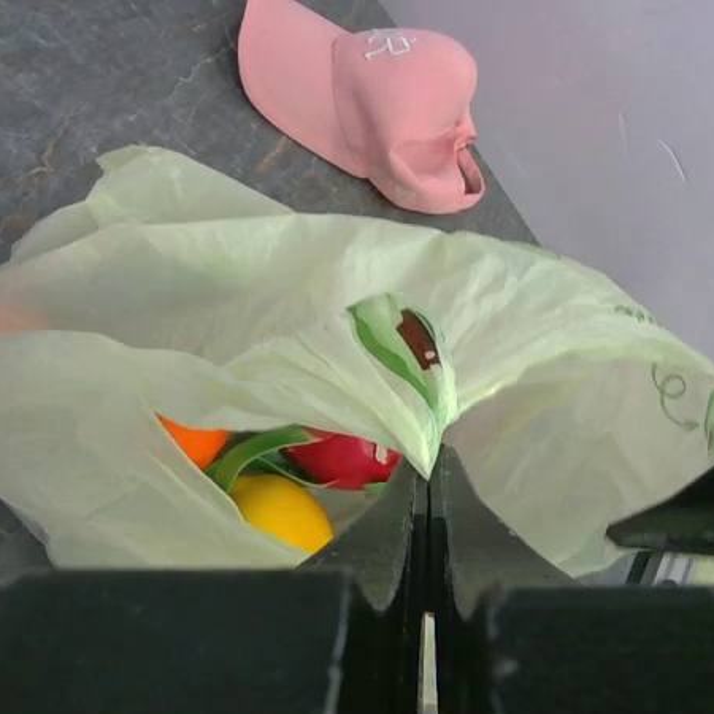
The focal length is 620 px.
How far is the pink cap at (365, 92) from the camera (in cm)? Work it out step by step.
Physical size: about 12.0 cm
Edges: (347, 172), (380, 31)
Apparent size = sqrt((380 - 347)^2 + (172 - 31)^2) = 145 px
Depth = focal length * physical size / apparent size = 620 * 12.0 / 145 = 51.3 cm
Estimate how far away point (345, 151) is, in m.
0.549
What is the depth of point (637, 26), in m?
0.609
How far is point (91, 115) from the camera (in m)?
0.424
